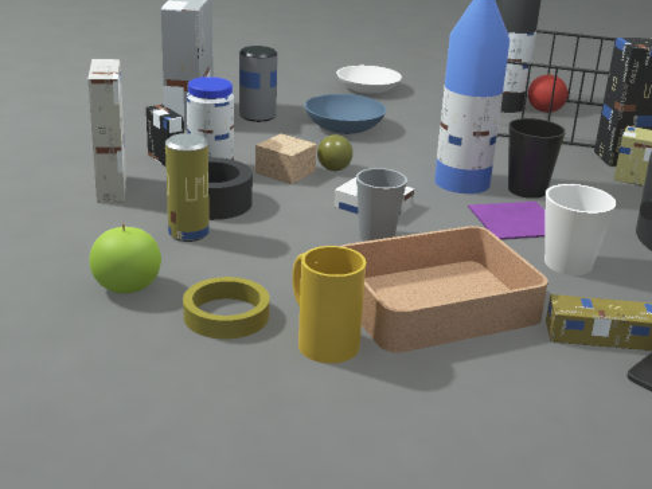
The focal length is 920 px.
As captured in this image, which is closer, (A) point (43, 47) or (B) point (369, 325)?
(B) point (369, 325)

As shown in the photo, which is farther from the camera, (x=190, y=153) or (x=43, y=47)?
(x=43, y=47)

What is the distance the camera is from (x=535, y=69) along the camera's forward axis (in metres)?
2.044

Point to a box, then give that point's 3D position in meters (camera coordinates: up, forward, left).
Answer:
(285, 159), at (0.129, 1.383, 0.061)

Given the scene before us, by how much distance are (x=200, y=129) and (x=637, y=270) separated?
0.655 metres

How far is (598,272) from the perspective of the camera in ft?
3.896

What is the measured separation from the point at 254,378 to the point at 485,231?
1.259 ft

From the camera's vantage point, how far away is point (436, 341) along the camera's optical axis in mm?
1012

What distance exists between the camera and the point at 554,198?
119.3 centimetres

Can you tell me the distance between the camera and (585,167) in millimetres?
1520

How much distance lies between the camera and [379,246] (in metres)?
1.126

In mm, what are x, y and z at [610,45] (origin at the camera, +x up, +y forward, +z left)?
(507, 2284, -723)

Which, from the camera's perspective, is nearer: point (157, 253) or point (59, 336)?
point (59, 336)

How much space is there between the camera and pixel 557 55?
7.085ft

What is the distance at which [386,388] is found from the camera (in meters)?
0.939

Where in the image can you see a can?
(187,187)

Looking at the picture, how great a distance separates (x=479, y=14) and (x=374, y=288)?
1.473ft

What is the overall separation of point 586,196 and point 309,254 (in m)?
0.432

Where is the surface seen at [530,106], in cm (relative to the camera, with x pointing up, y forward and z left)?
(27.4, 179.7, -40.6)
